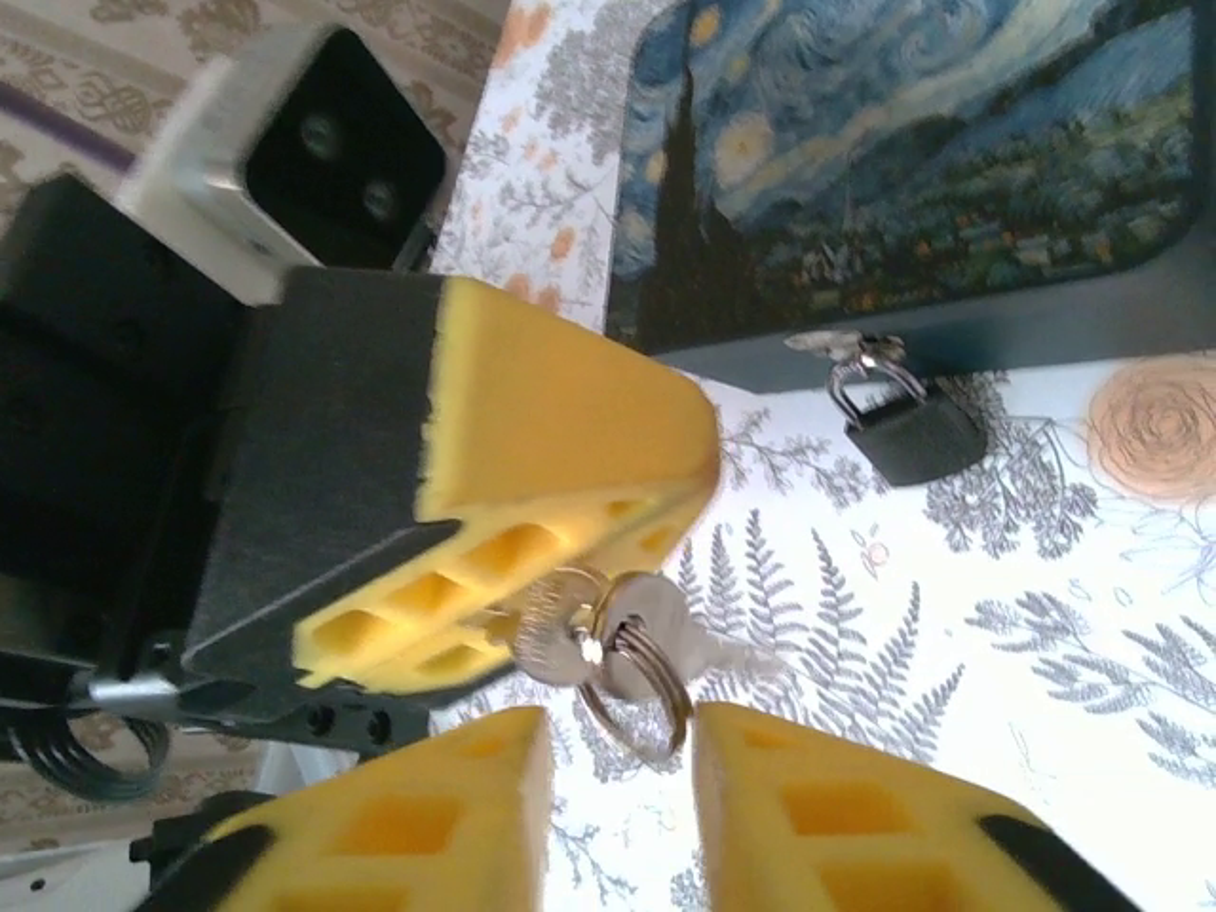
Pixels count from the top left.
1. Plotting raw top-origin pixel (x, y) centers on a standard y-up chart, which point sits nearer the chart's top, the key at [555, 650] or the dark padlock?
the key
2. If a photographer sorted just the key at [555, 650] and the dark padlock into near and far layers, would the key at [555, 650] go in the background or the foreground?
the foreground
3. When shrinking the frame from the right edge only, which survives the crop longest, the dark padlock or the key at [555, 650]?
the key
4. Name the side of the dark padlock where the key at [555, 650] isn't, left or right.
right
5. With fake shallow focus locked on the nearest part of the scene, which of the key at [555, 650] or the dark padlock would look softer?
the dark padlock
